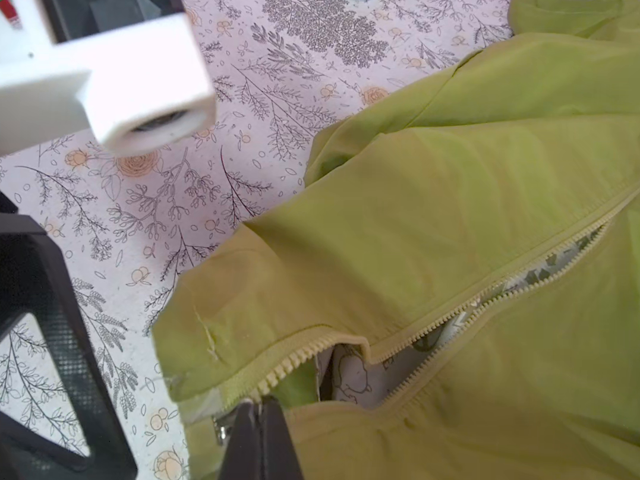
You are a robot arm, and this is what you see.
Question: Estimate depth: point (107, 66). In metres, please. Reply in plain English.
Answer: The z-distance from the camera to point (107, 66) is 0.078 metres.

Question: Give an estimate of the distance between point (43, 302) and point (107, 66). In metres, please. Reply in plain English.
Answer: A string stretched from point (43, 302) to point (107, 66) would measure 0.070 metres.

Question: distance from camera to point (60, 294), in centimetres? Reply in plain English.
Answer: Along the camera's viewing axis, point (60, 294) is 11.0 centimetres out.

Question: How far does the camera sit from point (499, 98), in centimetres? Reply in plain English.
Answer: The range from the camera to point (499, 98) is 34.3 centimetres.

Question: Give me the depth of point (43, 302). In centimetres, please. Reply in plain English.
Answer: Measured from the camera, point (43, 302) is 10.8 centimetres away.

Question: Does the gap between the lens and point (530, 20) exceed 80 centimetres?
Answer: No

